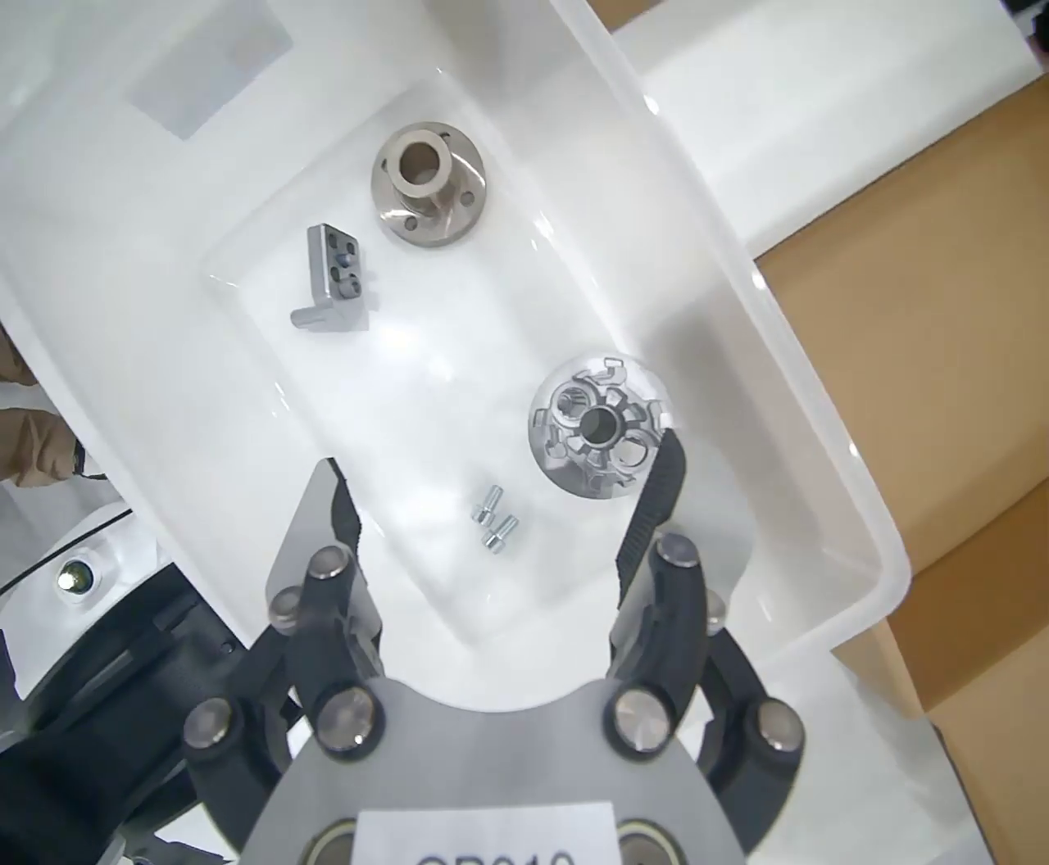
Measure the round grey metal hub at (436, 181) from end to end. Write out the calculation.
Actual span ~ 5.8 cm
Edge pixels: (375, 202), (483, 166)
Span in the image = sqrt((483 - 375)**2 + (202 - 166)**2) = 114 px
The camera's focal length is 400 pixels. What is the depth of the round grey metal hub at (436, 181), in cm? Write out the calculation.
Distance = focal length * actual span / span in the image = 400 * 5.8 / 114 = 20.4 cm
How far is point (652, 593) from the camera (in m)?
0.077
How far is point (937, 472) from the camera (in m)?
0.208
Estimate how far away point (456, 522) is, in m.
0.231
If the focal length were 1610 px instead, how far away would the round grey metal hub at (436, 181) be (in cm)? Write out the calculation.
Distance = focal length * actual span / span in the image = 1610 * 5.8 / 114 = 81.9 cm
